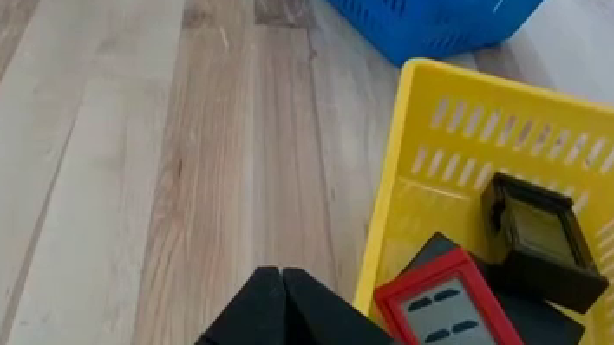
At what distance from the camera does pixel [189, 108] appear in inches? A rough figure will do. 11
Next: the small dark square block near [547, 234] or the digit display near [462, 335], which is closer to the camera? digit display
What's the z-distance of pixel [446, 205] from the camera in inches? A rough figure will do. 10
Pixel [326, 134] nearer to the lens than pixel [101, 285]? No.
